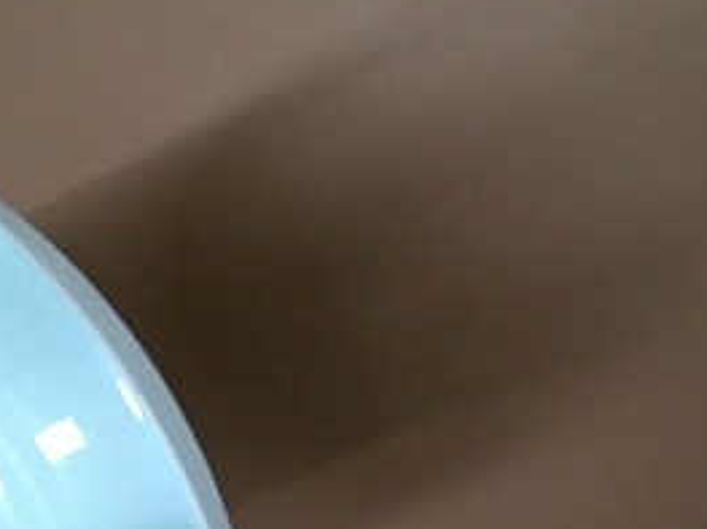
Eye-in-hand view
Distance of the spot at (x=485, y=25) from the lens?
Answer: The camera depth at the spot at (x=485, y=25) is 18.9 in.
From this vantage point, how far off is the spot at (x=149, y=318)?
Answer: The range from the camera to the spot at (x=149, y=318) is 20.7 in.
What's the distance to the spot at (x=361, y=288) from the camera position?
Answer: The camera's distance to the spot at (x=361, y=288) comes out to 20.1 in.
Distance of the spot at (x=116, y=165) from the lens?
Answer: The distance from the camera to the spot at (x=116, y=165) is 20.1 in.
Along the viewing direction, how far away is the spot at (x=122, y=304)?
Answer: In this image, the depth of the spot at (x=122, y=304) is roughly 20.7 in.
Report the depth value at the spot at (x=323, y=108).
Answer: The z-distance from the camera to the spot at (x=323, y=108) is 19.5 in.
Kindly provide the distance between the spot at (x=116, y=165) and the spot at (x=361, y=288).
Answer: The vector from the spot at (x=116, y=165) to the spot at (x=361, y=288) has a length of 5.3 in.
How far from the camera would you say the spot at (x=571, y=178) is?
Answer: The spot at (x=571, y=178) is at a depth of 19.2 in.
